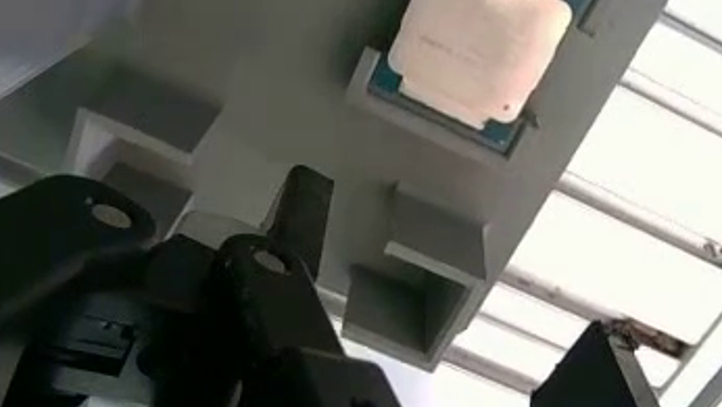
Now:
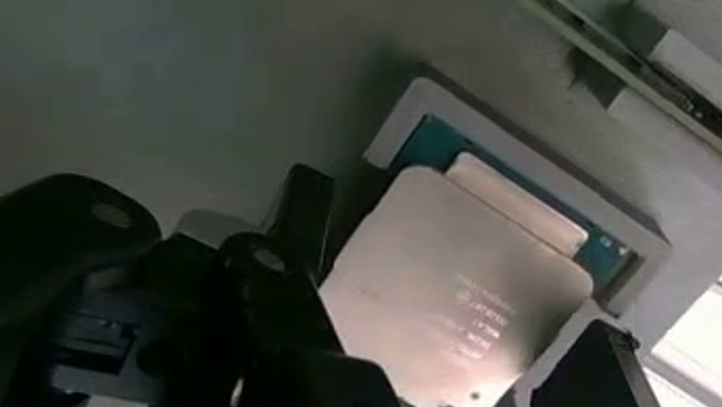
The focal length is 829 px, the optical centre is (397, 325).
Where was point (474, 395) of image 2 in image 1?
[505, 107]
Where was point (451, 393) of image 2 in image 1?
[490, 108]
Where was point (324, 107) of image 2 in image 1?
out of view
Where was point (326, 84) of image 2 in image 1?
out of view
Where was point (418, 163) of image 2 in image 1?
out of view
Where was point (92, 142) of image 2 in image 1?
out of view
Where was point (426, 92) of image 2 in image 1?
out of view
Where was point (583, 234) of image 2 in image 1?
out of view
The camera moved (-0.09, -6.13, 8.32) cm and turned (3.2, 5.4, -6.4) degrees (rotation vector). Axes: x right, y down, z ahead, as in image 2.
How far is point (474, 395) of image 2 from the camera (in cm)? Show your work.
Same point in image 1: (505, 107)
Lens distortion: small
With the camera's turn undone = (505, 107) rotated by (-3.2, -5.4, 6.4) degrees = (446, 166)
Disparity in y = 166 - 395 = -229 px
Pixels from centre = 166 - 325 = -159 px
Depth = (focal length · move down - pixels from centre · move ahead) / disparity = (829 · (-6.13) - (-159) · 8.32) / (-229) = (-5081.77 - (-1322.88)) / (-229) = -3758.89 / (-229) = 16.4 cm
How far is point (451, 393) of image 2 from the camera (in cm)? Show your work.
Same point in image 1: (490, 108)
Lens distortion: small
With the camera's turn undone = (490, 108) rotated by (-3.2, -5.4, 6.4) degrees = (431, 165)
Disparity in y = 165 - 393 = -228 px
Pixels from centre = 165 - 325 = -160 px
Depth = (focal length · move down - pixels from centre · move ahead) / disparity = (829 · (-6.13) - (-160) · 8.32) / (-228) = (-5081.77 - (-1331.2)) / (-228) = -3750.57 / (-228) = 16.4 cm
